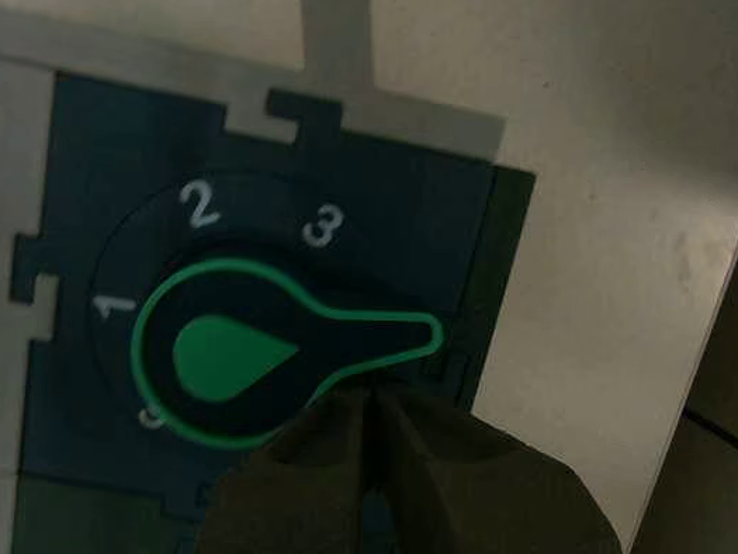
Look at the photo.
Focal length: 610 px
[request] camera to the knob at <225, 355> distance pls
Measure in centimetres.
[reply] 12.2 cm
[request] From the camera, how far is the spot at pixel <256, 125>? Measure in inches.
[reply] 5.2 in
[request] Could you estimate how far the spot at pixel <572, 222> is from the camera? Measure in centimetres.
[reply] 23.6 cm
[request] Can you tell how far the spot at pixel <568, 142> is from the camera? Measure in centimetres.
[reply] 22.8 cm
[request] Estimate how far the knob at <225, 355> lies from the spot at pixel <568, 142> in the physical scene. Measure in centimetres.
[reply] 16.0 cm
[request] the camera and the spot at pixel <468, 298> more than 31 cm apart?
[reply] No
